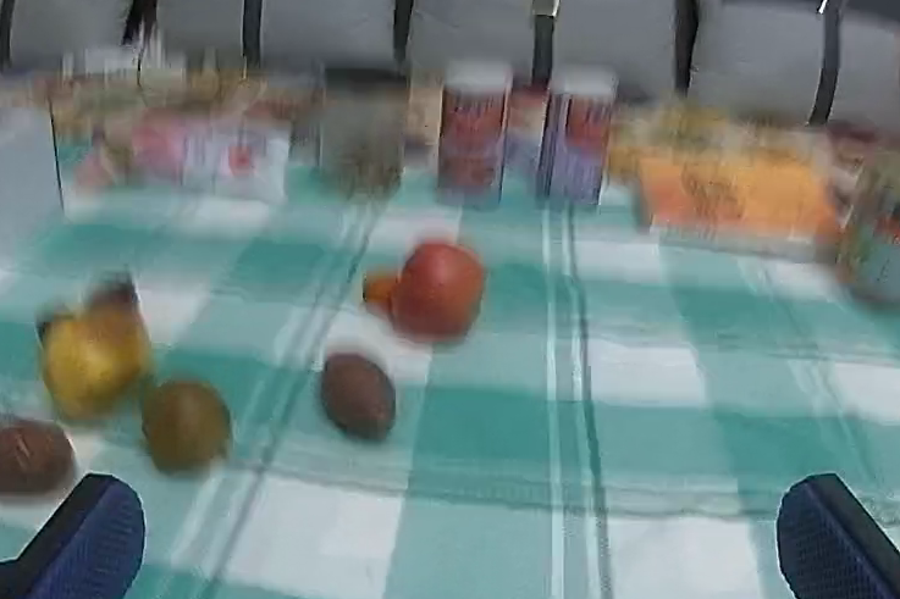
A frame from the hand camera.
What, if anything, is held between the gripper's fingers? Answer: Nothing; the fingers are open and empty.
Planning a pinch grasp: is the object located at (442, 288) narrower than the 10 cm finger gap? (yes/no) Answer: yes
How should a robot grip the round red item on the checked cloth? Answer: Gently around its sides, without squeezing hard.
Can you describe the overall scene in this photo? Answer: A table covered with a green and white checked cloth holds several fruit-like items in red, yellow and brown. Behind them stand containers and colourful packages, with a row of grey panels or seat backs at the rear. The picture is blurry, and two dark gripper fingers show at the bottom corners.
